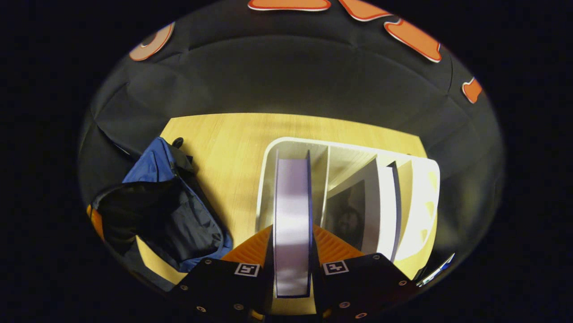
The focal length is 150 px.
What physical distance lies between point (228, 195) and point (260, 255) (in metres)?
0.298

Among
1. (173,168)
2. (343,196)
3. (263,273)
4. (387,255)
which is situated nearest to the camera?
(263,273)

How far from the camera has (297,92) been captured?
0.335 meters

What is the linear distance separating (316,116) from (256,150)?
0.236 meters

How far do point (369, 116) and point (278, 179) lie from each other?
0.419m

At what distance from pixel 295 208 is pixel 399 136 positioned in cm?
56.8

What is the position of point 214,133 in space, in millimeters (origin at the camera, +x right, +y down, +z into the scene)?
(-249, -121, 426)

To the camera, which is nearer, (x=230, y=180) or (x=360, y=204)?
(x=360, y=204)

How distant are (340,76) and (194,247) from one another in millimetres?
581

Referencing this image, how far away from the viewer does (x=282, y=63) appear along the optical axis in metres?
0.231

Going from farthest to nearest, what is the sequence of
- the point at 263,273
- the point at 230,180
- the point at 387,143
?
the point at 387,143 > the point at 230,180 > the point at 263,273

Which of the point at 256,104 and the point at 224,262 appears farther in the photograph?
the point at 256,104

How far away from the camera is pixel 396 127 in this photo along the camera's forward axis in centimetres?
42.2

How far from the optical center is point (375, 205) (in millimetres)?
123

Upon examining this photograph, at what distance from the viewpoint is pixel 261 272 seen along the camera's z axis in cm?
6.0

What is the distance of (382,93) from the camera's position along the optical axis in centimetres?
27.0

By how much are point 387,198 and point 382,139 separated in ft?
1.369

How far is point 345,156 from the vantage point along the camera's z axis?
0.213m

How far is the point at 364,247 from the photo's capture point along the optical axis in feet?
0.380

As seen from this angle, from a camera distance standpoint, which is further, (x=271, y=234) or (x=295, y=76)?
(x=295, y=76)

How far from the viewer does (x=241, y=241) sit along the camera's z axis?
0.982 ft

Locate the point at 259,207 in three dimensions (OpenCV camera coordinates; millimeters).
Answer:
(-36, 60, 175)

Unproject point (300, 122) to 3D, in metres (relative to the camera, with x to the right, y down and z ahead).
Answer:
(0.040, -0.158, 0.446)
